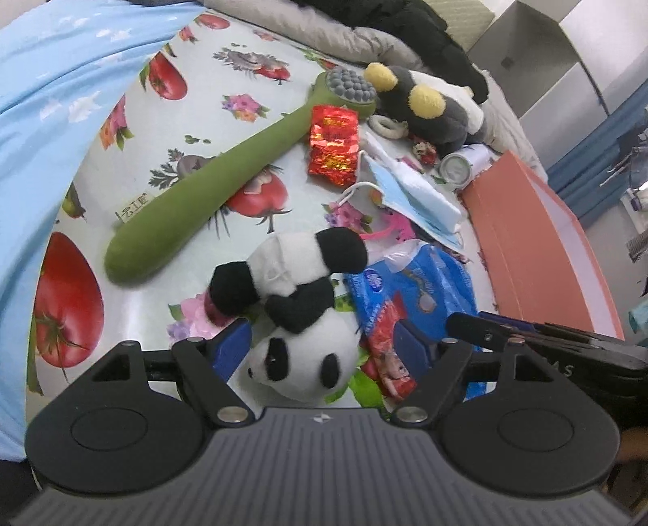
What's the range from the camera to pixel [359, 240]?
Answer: 19.0 cm
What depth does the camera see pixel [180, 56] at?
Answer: 29.0 cm
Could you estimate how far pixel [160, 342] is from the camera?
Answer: 16.1 cm
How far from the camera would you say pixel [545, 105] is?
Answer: 150.3 cm
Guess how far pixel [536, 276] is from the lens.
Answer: 31.4 cm
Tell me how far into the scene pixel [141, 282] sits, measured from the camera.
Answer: 17.2 cm
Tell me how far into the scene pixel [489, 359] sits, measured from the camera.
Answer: 8.6 cm
